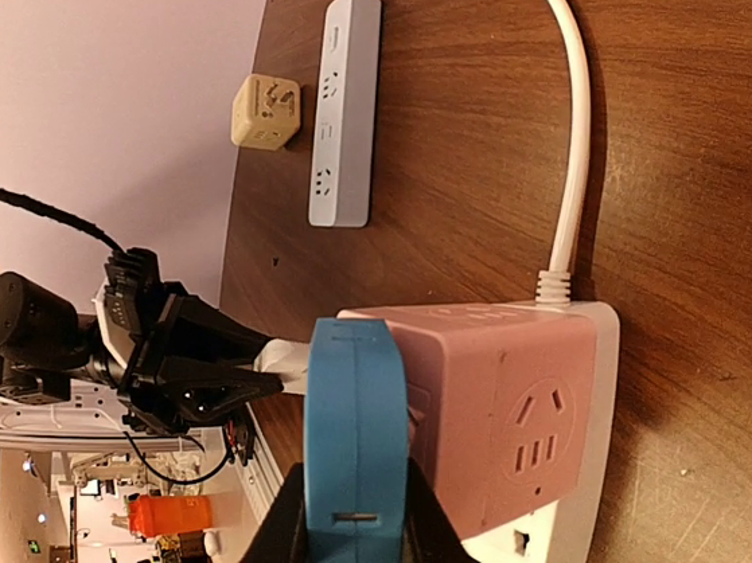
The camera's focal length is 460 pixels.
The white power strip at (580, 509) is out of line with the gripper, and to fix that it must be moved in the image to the left.
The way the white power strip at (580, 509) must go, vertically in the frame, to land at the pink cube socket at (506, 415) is up.
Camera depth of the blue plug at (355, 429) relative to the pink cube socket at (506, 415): closer.
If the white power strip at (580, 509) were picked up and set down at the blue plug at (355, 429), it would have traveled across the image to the left.
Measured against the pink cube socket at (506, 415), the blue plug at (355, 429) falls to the left in the image.
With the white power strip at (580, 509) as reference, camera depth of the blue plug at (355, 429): closer.
